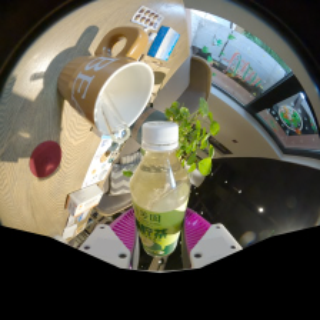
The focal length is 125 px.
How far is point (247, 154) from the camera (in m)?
2.466
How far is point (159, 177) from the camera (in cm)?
8.7
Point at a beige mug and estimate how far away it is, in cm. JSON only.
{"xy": [112, 89], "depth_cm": 14.3}
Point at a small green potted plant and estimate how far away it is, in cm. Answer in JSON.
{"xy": [193, 132], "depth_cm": 33.4}
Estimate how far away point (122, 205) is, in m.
1.312
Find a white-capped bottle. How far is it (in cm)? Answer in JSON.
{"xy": [159, 186], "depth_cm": 8.7}
